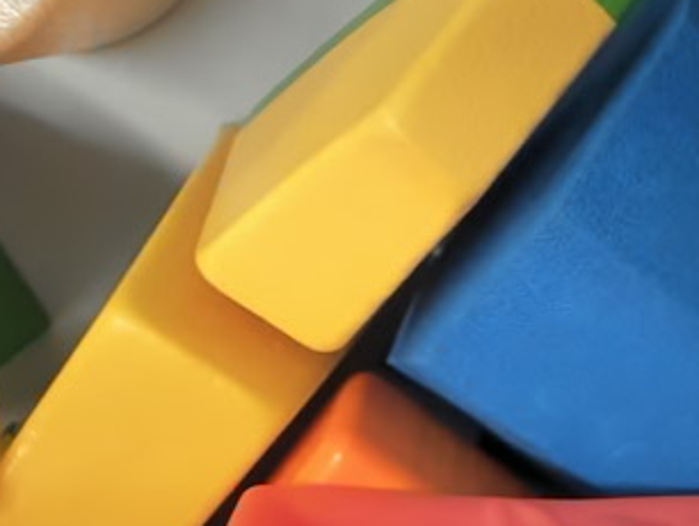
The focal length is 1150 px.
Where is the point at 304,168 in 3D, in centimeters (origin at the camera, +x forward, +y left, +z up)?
(10.4, 0.4, 0.8)

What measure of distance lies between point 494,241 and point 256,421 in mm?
30

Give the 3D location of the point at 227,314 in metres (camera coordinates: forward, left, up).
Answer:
(0.117, 0.012, -0.005)

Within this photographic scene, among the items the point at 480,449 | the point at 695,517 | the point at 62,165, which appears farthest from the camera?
the point at 62,165

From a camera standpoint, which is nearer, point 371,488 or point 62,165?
point 371,488

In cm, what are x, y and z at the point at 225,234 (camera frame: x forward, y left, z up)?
(11.1, 1.1, 0.3)

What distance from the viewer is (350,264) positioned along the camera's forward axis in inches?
4.24

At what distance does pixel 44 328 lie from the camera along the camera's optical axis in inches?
6.40

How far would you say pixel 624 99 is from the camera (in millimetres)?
99

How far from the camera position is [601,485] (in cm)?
10.8

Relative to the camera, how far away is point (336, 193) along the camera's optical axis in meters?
0.104

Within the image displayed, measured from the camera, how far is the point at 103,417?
0.116 metres

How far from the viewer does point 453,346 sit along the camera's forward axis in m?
0.106

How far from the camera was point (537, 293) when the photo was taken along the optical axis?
3.96 inches

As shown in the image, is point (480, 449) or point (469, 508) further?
point (480, 449)

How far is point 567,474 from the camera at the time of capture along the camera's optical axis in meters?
0.109

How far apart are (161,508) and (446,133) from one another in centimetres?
4.8

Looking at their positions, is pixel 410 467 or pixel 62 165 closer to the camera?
pixel 410 467

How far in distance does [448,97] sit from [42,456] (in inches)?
2.10

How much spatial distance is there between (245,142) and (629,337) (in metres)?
0.055

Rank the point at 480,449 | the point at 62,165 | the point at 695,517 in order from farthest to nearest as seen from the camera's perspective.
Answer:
1. the point at 62,165
2. the point at 480,449
3. the point at 695,517

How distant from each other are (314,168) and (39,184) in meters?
0.067

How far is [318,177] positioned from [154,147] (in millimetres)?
57
